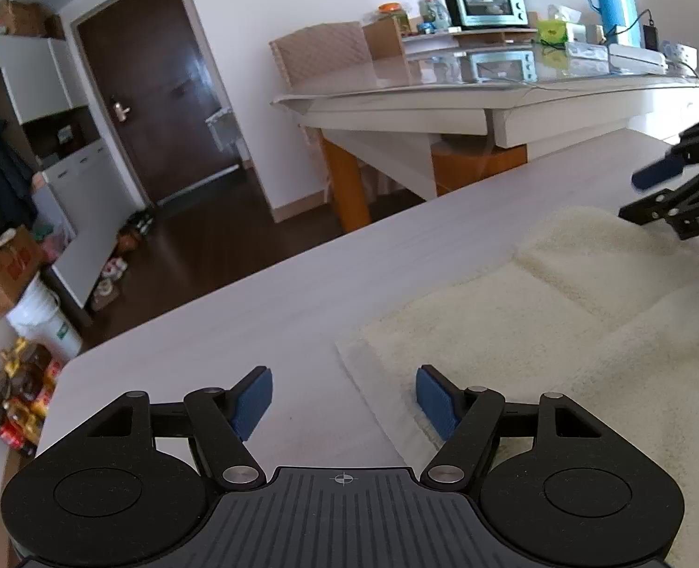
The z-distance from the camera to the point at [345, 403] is 17.1 cm.
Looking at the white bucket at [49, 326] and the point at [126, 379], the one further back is the white bucket at [49, 326].
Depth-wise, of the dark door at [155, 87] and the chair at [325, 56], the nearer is the chair.
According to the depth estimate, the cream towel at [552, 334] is 16.4 cm from the camera.
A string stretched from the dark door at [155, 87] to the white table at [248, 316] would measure 324.4 cm.
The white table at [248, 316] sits 24.9 cm from the camera.
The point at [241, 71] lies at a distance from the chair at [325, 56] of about 41.4 cm.
